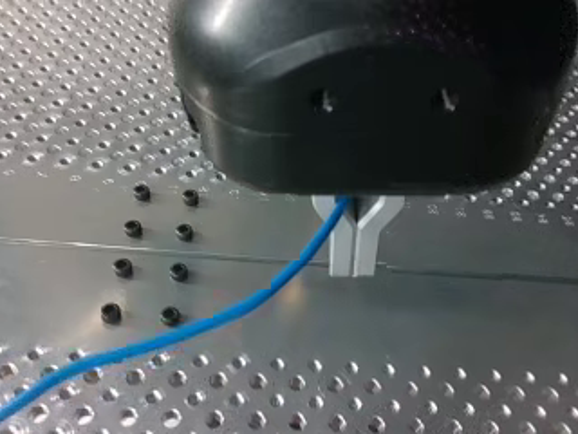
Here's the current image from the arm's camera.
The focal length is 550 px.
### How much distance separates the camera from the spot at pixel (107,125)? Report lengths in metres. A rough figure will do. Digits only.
0.40

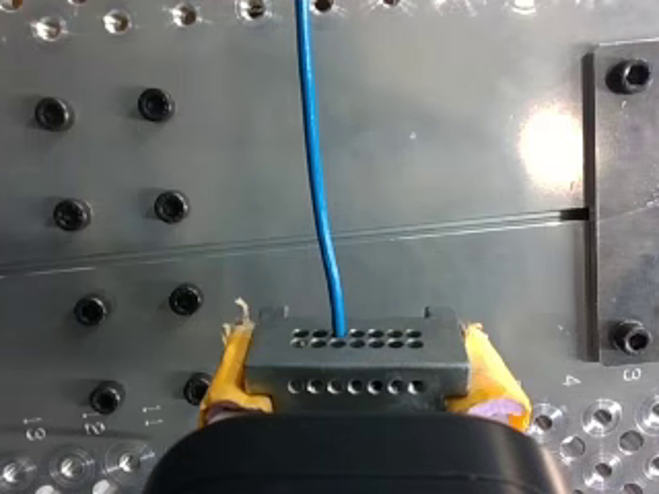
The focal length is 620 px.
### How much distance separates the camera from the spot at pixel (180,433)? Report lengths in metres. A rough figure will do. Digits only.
0.21

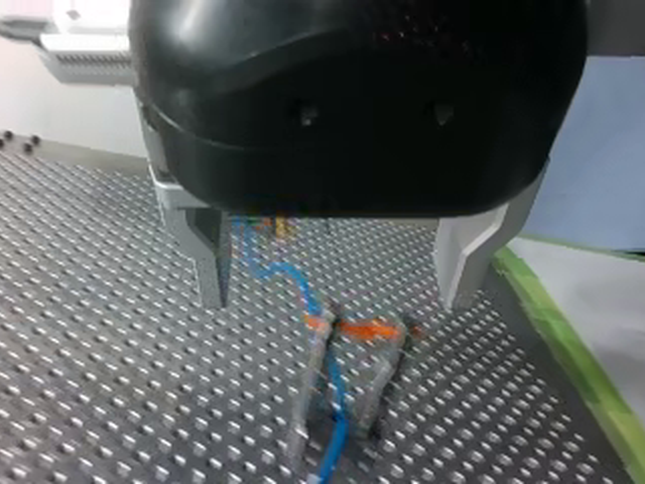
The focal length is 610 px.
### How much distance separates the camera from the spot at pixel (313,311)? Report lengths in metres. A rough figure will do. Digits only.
0.51

